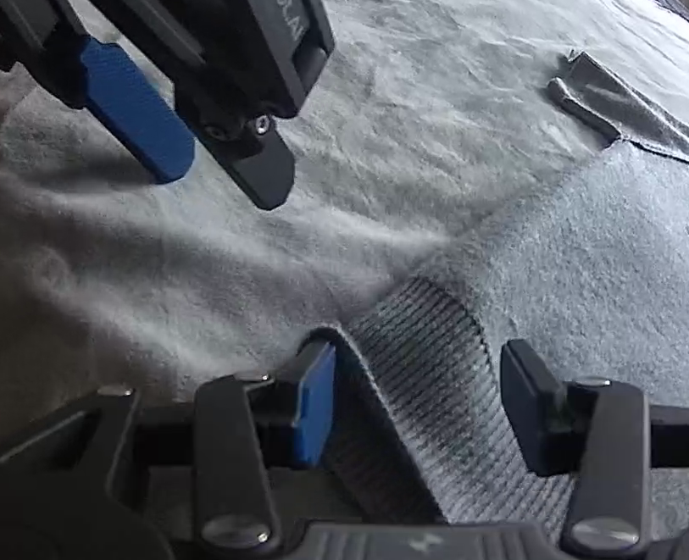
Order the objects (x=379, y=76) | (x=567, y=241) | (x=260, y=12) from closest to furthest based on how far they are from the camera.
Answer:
(x=260, y=12) < (x=567, y=241) < (x=379, y=76)

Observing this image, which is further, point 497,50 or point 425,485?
point 497,50

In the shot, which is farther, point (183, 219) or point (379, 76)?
point (379, 76)

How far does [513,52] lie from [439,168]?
8.91 inches

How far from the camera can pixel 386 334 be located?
18.6 centimetres

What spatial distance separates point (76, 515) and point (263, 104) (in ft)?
0.311

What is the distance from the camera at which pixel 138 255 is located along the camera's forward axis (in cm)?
17.1

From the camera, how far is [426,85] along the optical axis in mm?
332

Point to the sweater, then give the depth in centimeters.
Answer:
(628, 280), 27.6 centimeters

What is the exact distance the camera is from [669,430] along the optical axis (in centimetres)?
8.8

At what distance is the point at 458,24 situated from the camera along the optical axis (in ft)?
1.429

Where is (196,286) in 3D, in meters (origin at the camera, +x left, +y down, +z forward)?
(0.042, 0.002, 0.174)

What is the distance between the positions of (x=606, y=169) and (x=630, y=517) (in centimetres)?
30.9

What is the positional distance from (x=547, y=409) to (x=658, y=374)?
0.543ft

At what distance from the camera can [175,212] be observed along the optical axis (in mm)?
188

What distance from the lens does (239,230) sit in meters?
0.195

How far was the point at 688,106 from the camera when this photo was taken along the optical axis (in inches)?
23.53

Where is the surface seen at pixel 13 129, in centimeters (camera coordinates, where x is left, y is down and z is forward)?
(10.7, -4.4, 17.8)
